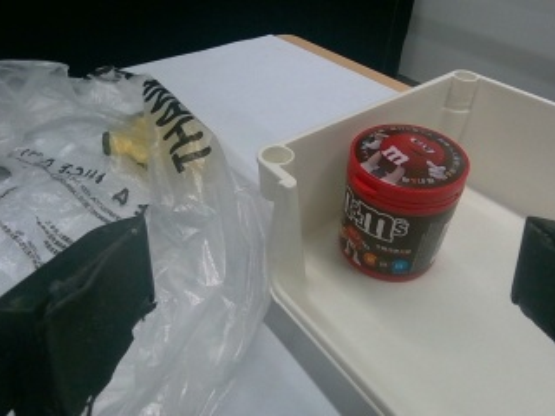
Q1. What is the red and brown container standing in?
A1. A white plastic tray

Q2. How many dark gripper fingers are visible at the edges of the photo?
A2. Two

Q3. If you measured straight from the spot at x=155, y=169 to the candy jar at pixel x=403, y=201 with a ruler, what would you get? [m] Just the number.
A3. 0.165

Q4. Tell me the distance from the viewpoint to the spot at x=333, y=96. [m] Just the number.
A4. 0.421

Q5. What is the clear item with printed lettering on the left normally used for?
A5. It is a plastic bag, normally used for carrying or holding things.

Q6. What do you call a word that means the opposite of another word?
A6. A word that means the opposite of another is called an antonym.

